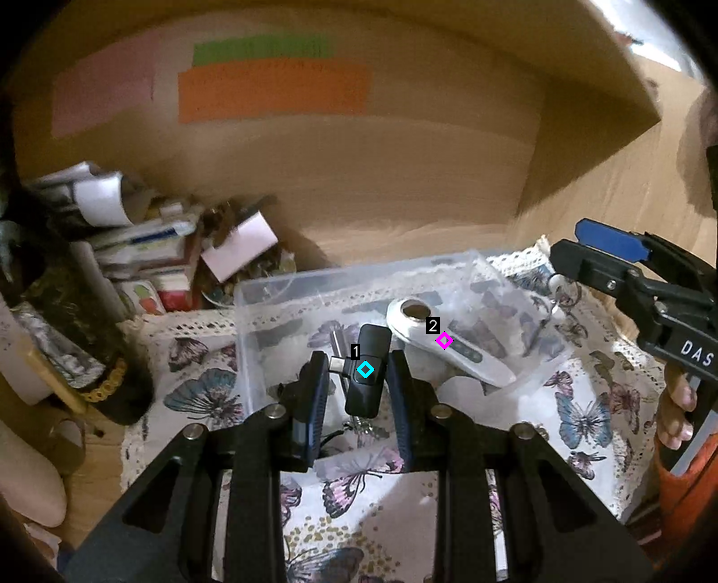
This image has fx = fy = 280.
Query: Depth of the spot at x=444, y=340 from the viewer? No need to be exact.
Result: 26 cm.
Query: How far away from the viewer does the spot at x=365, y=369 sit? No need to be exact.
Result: 12 cm.
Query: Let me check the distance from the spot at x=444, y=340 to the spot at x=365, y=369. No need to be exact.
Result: 16 cm.
